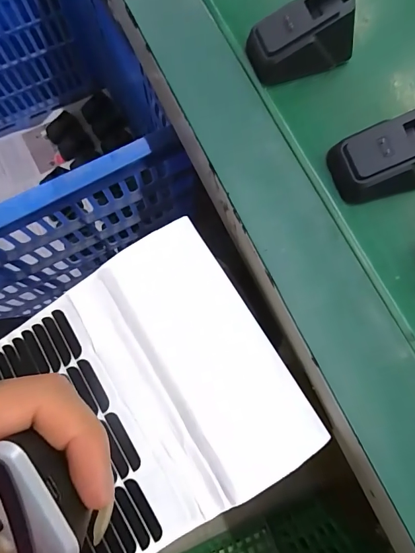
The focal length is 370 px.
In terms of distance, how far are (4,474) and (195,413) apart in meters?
0.128

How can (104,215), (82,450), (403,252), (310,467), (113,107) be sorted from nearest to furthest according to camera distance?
(82,450), (403,252), (104,215), (113,107), (310,467)

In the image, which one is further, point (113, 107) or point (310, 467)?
point (310, 467)

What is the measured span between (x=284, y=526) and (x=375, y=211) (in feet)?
2.439

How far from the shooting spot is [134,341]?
247mm

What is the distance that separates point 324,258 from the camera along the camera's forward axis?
0.727 feet

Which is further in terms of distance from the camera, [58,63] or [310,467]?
[310,467]

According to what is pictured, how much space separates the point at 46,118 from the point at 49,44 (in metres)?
0.166

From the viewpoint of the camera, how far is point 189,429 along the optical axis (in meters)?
0.231

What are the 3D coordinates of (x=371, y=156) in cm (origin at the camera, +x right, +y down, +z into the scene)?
(9.8, -7.2, 21.7)

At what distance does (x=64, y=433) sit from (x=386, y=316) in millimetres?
174

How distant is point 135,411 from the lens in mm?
244

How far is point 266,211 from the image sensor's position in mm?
230

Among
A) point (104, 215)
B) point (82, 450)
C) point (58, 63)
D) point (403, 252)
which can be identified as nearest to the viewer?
point (82, 450)

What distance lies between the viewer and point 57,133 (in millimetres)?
766

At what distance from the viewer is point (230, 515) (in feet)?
2.785

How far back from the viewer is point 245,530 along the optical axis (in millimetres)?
818

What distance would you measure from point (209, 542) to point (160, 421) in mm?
740

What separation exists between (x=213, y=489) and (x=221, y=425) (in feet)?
0.120

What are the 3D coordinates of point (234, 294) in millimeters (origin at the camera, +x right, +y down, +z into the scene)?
(18, 11, 244)

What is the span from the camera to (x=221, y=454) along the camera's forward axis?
225 millimetres

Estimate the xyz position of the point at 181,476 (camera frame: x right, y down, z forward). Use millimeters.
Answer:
(-16, 121, 234)
